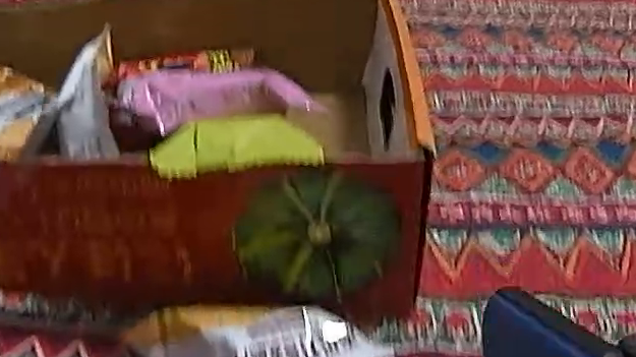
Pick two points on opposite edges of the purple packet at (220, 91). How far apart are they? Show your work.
Actual size ~ 6.9 cm
Opposite edges: (121, 110), (288, 79)
Apparent size = sqrt((288 - 121)**2 + (110 - 79)**2) = 170 px
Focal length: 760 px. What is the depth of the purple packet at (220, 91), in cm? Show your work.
Distance from the camera = focal length * actual size / apparent size = 760 * 6.9 / 170 = 30.8 cm
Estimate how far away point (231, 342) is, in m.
0.224
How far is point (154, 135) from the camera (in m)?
0.286
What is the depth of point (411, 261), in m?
0.262
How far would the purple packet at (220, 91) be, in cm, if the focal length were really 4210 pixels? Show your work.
Distance from the camera = focal length * actual size / apparent size = 4210 * 6.9 / 170 = 170.9 cm
